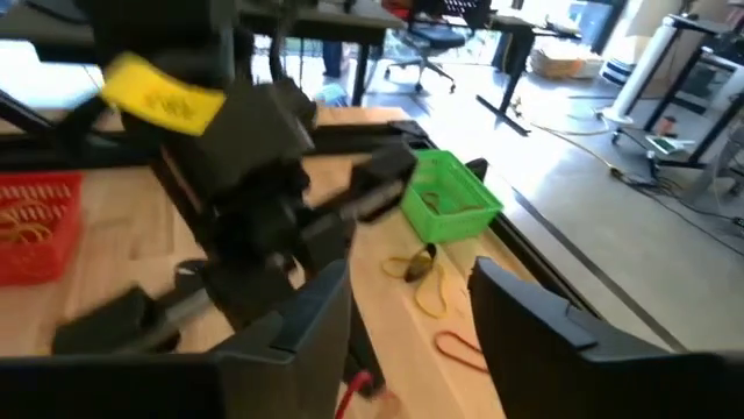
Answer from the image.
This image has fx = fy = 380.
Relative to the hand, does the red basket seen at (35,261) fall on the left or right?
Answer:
Looks like left.
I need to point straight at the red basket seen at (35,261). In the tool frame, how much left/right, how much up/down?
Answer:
It's 325 millimetres to the left and 108 millimetres down.
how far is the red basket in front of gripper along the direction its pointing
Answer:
206 millimetres from the fingertips.
